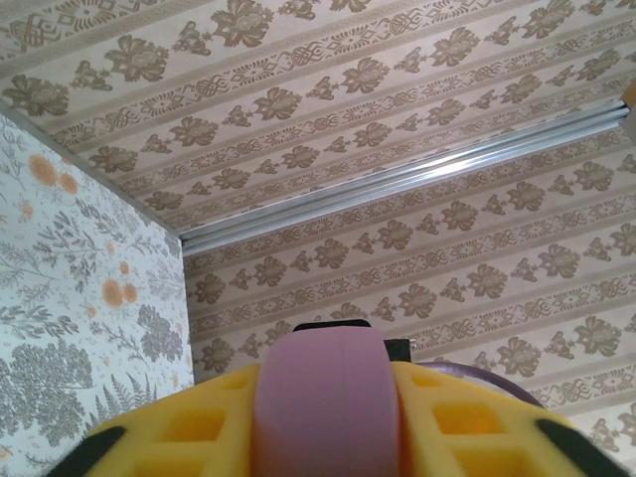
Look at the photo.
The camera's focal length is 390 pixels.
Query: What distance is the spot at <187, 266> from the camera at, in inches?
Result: ~33.9in
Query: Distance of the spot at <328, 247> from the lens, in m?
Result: ~0.810m
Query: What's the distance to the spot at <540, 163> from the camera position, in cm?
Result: ~78.8cm
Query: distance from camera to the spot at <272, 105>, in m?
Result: ~0.583m
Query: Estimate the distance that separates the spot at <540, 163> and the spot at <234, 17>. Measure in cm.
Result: ~65.6cm
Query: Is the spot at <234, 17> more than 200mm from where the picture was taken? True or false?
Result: True
